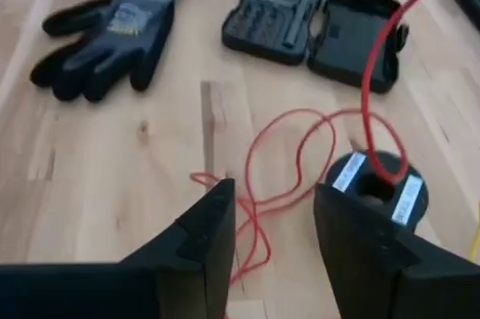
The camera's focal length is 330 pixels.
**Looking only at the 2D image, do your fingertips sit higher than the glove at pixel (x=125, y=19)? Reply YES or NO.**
NO

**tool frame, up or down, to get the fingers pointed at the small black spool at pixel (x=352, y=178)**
down

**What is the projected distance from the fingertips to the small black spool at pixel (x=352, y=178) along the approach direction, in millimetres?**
116 mm

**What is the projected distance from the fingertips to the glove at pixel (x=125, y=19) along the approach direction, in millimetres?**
263 mm

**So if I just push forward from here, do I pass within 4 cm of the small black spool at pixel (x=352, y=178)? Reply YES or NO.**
NO

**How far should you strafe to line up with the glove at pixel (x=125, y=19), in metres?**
left 0.135 m

